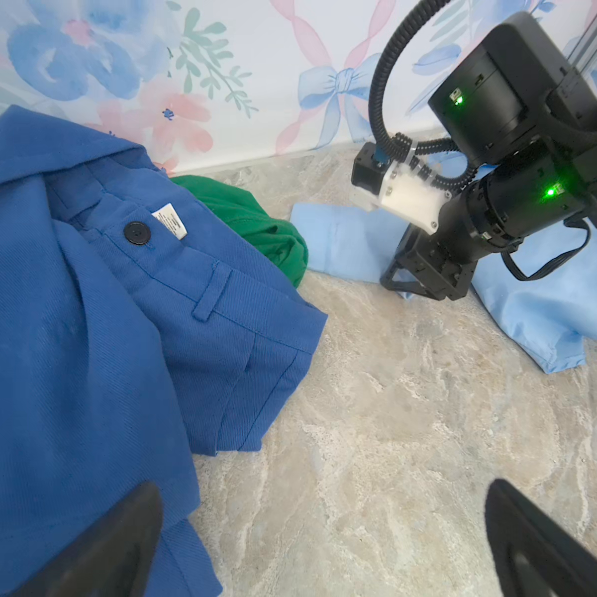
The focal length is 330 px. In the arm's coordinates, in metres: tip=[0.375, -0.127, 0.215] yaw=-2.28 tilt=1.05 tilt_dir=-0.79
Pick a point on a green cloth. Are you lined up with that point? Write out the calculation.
Green cloth: at (269, 235)
Where the gripper would land if it went straight down: (285, 524)
Offset right in the image ≈ -0.031 m
Offset up in the image ≈ 0.220 m
Image right, in the arm's axes = (cos(yaw), sin(yaw)) = (cos(-2.28), sin(-2.28)) = (-0.651, -0.759)
Image up, in the arm's axes = (-sin(yaw), cos(yaw)) = (0.759, -0.651)
Move = offset right × image right + offset up × image up = -0.031 × (-0.651, -0.759) + 0.220 × (0.759, -0.651) = (0.187, -0.120) m
Target = tip + move = (0.375, -0.127) + (0.187, -0.120) = (0.562, -0.247) m
Distance to move = √(0.187² + (-0.120)²) = 0.222 m
Lined up (within 0.02 m)? 0.222 ≥ 0.02, so no
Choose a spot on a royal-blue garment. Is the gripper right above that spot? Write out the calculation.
Royal-blue garment: at (64, 355)
Where the gripper would land if it went straight down: (285, 524)
Offset right in the image ≈ -0.158 m
Offset up in the image ≈ 0.089 m
Image right, in the arm's axes = (cos(yaw), sin(yaw)) = (cos(-2.28), sin(-2.28)) = (-0.651, -0.759)
Image up, in the arm's axes = (-sin(yaw), cos(yaw)) = (0.759, -0.651)
Move = offset right × image right + offset up × image up = -0.158 × (-0.651, -0.759) + 0.089 × (0.759, -0.651) = (0.170, 0.062) m
Target = tip + move = (0.375, -0.127) + (0.170, 0.062) = (0.545, -0.065) m
Distance to move = √(0.170² + 0.062²) = 0.181 m
Lined up (within 0.02 m)? 0.181 ≥ 0.02, so no
